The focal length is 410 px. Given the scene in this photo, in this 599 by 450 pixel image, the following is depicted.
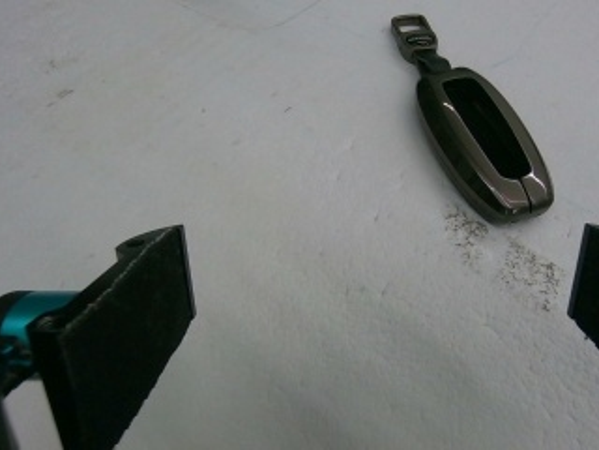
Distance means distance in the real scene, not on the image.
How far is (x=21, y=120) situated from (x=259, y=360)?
187 millimetres

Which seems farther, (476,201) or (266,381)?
(476,201)

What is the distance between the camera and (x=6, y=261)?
0.176 metres

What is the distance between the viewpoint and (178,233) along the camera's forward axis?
9.3 centimetres

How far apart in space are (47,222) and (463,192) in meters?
0.179

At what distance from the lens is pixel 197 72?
23.6 cm

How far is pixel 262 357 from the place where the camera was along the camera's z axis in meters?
0.142

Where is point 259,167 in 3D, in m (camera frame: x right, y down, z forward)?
(-0.018, -0.026, 0.190)

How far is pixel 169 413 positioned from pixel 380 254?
0.302ft

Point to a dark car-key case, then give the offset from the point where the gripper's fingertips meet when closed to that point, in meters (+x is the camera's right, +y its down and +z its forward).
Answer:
(487,141), offset (0.061, -0.042, 0.056)

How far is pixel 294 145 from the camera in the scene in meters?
0.196

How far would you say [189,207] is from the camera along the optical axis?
0.597 feet

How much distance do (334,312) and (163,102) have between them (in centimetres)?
14.9

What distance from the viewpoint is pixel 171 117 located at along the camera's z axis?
216mm

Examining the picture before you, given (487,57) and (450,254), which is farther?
(487,57)

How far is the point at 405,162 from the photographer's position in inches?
7.20

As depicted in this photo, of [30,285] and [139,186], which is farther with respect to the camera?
[139,186]

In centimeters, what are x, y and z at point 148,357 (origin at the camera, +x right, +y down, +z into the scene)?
(-2.8, 2.5, 7.9)
